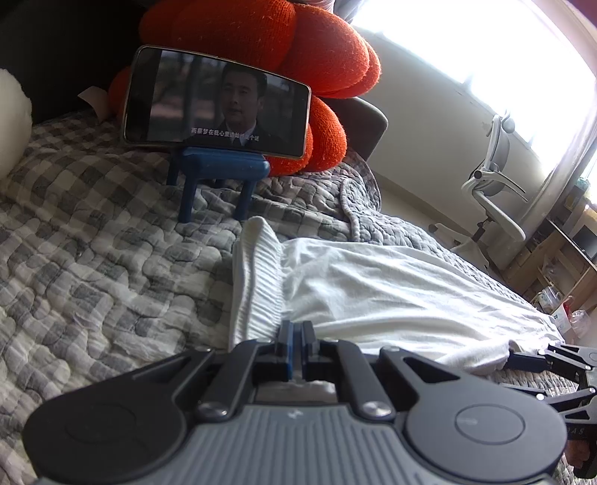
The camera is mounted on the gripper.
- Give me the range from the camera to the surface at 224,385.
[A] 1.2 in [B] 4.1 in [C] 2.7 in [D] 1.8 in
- [C]
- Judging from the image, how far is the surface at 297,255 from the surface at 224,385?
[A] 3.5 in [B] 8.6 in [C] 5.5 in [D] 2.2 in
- [C]
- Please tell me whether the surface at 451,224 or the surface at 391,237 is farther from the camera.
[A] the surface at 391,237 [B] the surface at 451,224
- [B]
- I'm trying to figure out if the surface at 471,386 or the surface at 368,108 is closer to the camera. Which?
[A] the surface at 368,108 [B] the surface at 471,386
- [B]
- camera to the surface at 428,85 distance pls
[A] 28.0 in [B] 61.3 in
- [B]
